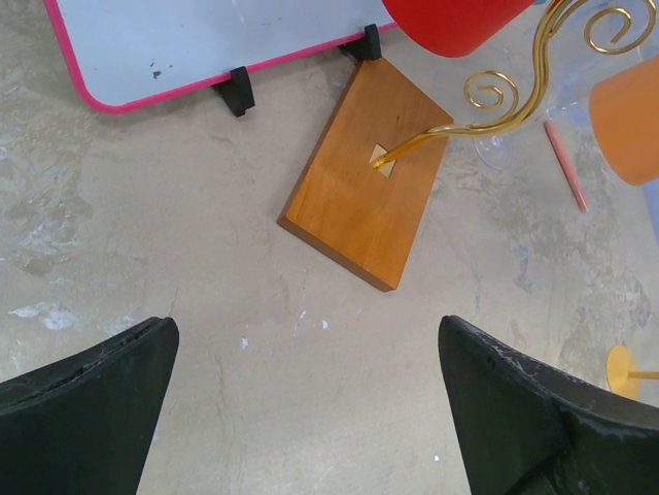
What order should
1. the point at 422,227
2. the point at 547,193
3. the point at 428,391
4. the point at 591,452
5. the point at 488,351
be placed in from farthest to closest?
the point at 547,193 > the point at 422,227 > the point at 428,391 > the point at 488,351 > the point at 591,452

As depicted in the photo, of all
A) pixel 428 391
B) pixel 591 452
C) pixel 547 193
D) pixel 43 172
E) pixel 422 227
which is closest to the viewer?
pixel 591 452

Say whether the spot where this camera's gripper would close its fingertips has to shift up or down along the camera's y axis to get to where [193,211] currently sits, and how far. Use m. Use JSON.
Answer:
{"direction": "up", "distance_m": 0.053}

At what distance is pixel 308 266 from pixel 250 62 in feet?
0.560

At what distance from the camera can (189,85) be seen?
326mm

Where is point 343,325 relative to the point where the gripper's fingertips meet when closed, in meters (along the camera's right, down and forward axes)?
(0.020, 0.040, 0.232)

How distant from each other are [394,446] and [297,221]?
211 millimetres

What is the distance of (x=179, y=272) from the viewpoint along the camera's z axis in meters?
0.320

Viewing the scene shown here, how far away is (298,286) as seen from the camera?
1.199ft

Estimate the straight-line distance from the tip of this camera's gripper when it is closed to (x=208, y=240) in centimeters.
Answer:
20.8

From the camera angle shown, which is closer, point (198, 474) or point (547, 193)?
point (198, 474)

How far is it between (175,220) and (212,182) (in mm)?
44

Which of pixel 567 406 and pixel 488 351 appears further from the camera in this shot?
pixel 488 351

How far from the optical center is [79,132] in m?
0.306

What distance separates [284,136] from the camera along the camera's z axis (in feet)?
1.280

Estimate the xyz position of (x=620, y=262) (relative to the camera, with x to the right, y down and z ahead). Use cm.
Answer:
(41.8, 2.1, 63.1)

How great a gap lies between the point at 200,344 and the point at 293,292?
0.085 m

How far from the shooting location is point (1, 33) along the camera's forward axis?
0.295 metres

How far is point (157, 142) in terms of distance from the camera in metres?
0.332

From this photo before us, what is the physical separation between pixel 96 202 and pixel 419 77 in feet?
1.188

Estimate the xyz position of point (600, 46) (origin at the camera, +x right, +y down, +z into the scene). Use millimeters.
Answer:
(160, -118, 259)

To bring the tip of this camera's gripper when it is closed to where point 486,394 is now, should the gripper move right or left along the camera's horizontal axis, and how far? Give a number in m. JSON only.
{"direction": "right", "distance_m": 0.045}

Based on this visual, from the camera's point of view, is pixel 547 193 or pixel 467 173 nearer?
pixel 467 173

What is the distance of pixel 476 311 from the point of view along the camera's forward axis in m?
0.463

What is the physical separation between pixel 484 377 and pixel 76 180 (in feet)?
0.967

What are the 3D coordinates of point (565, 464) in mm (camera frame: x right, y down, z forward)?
(38, 35, 70)

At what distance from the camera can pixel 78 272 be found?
0.288m
